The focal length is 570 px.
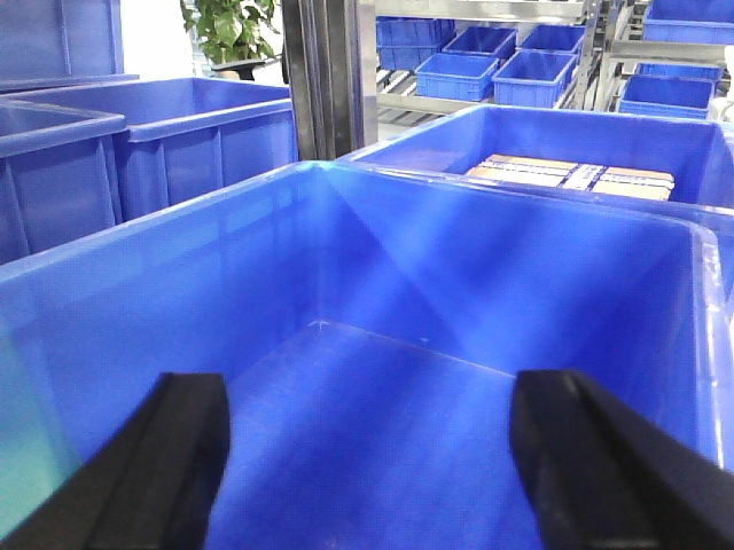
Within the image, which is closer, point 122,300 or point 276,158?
point 122,300

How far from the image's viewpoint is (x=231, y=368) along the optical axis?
1.480 ft

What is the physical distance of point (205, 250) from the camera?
39.5 cm

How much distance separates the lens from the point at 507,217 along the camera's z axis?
43.0 cm

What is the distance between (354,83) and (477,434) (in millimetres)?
480

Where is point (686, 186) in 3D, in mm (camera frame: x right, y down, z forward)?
(431, -96, 769)

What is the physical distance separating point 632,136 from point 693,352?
62.5cm

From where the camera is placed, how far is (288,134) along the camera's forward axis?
2.909 ft

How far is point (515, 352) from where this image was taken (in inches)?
18.50

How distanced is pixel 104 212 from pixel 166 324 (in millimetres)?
320

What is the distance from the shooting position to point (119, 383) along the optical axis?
35.2 cm

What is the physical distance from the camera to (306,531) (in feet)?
1.112

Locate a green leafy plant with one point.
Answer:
(235, 28)

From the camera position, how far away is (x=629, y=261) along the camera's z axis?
15.56 inches

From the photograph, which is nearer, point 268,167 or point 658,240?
point 658,240

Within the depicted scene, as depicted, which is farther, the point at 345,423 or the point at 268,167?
the point at 268,167

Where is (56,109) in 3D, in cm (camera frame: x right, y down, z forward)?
(-35.7, -17.3, 67.1)

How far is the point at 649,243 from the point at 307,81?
467 millimetres
